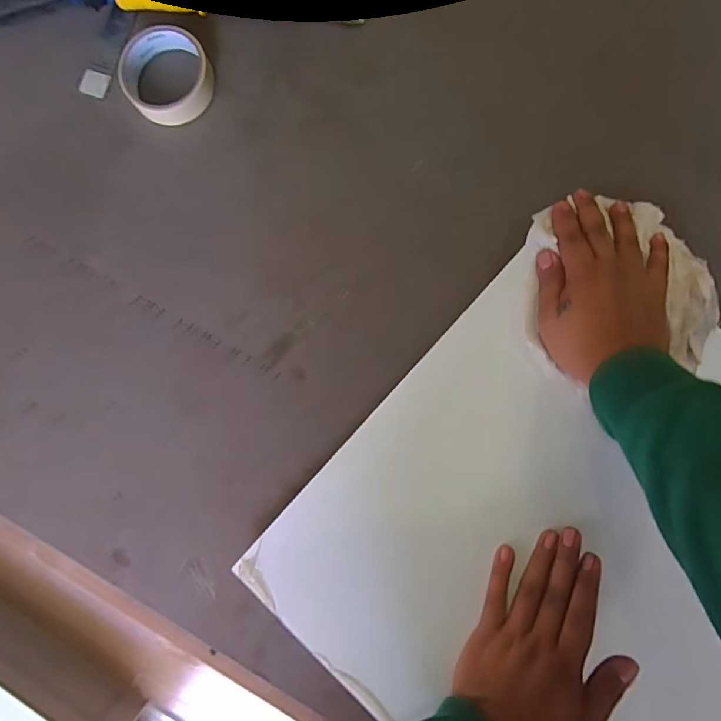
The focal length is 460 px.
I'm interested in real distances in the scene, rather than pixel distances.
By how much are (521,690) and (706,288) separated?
362 mm

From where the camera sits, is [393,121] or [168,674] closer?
[393,121]

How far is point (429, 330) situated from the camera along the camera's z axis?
44.2 centimetres

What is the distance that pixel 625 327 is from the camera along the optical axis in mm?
352

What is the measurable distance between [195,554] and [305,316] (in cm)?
25.1

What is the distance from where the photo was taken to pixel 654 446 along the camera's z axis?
0.30 meters

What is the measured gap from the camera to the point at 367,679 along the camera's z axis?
1.313 feet

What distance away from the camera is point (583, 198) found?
411 millimetres

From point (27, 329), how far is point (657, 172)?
0.64 metres

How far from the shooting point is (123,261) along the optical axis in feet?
1.51

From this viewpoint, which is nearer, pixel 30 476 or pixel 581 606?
pixel 581 606

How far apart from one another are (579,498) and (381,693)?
0.24m

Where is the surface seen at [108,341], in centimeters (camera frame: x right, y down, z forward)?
(-24.8, -1.8, 45.0)

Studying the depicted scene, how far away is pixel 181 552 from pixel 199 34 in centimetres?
51.0

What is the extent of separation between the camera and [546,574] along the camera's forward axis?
1.239ft

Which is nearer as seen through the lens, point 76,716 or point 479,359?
point 479,359

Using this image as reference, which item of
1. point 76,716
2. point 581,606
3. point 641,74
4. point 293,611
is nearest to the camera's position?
point 581,606

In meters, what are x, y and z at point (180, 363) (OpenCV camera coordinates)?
(-0.176, 0.003, 0.447)

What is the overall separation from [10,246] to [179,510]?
0.30 metres

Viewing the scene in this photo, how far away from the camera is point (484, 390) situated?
1.347 ft

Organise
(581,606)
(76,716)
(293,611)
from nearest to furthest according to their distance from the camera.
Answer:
(581,606) < (293,611) < (76,716)

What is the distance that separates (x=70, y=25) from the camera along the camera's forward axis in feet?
1.60

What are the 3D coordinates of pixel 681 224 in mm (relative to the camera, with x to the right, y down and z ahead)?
(316, -133, 450)
